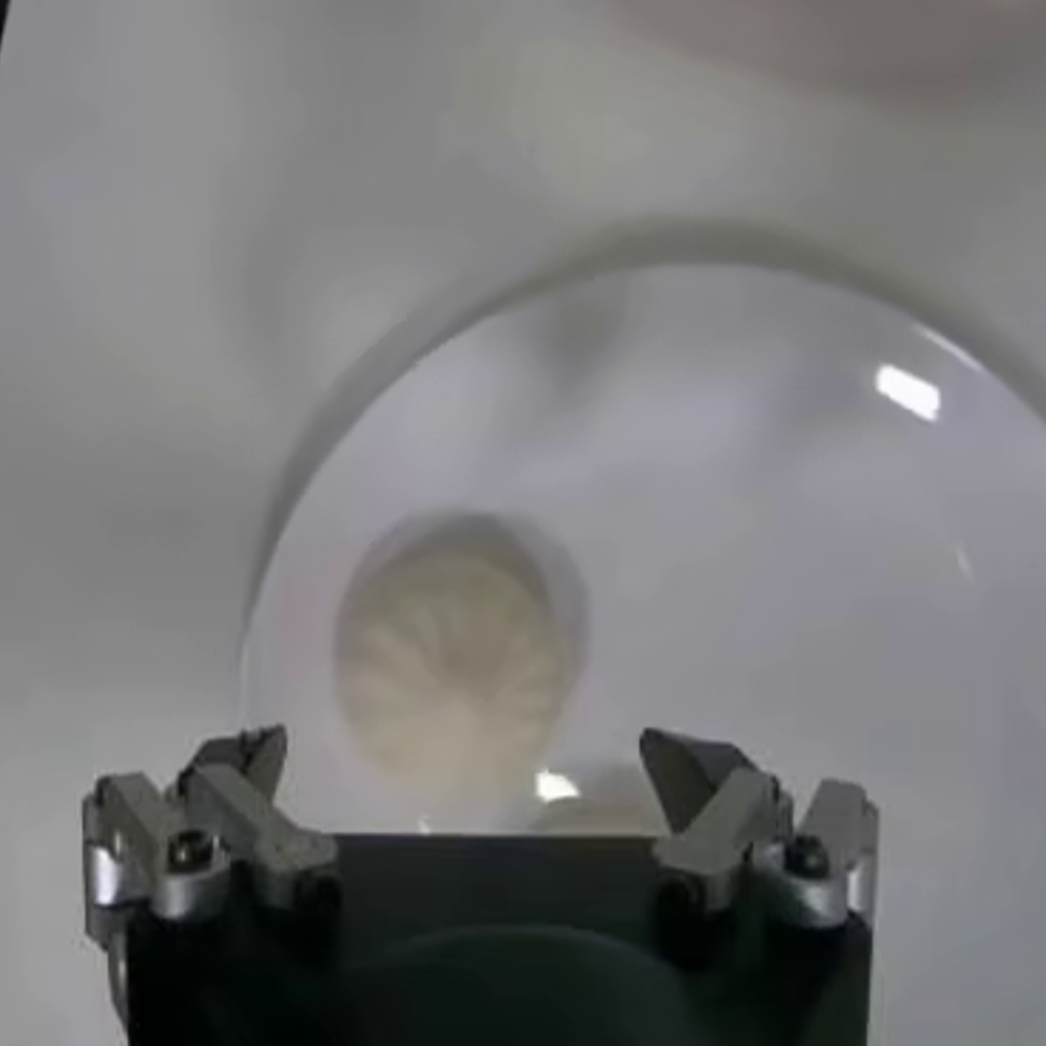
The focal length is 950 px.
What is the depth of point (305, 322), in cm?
34.1
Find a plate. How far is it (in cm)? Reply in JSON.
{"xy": [837, 538], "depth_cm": 33.6}
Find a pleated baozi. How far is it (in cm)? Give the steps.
Location: (456, 652)
Edges: (451, 552), (451, 797)
Span in the image = 797 − 552 = 245 px
True span ≈ 8.8 cm
Distance from the camera = focal length × true span ÷ span in the image = 950 × 8.8 ÷ 245 = 34.1 cm
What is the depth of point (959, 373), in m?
0.32
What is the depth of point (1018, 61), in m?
0.34
